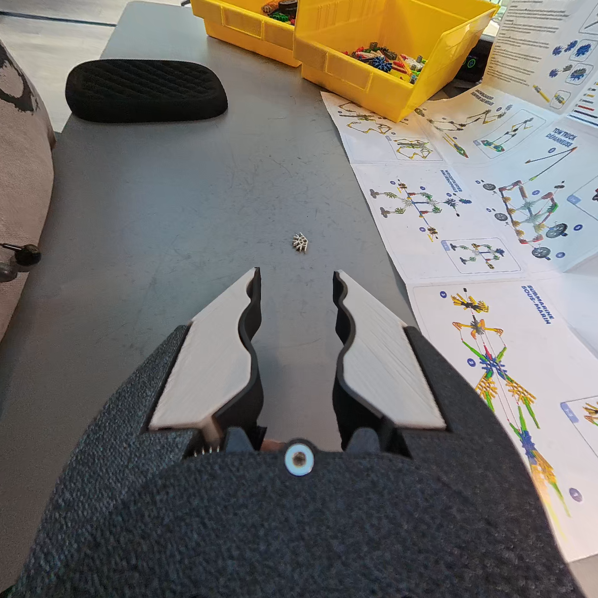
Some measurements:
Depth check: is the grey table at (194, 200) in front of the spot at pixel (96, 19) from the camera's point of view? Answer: Yep.
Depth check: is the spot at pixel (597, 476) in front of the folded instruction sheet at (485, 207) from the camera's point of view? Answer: Yep.
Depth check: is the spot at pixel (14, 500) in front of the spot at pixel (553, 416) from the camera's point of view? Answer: Yep.
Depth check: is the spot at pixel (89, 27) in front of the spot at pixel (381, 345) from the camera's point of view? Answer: Nope.
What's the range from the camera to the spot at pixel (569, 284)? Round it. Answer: Roughly 24cm.
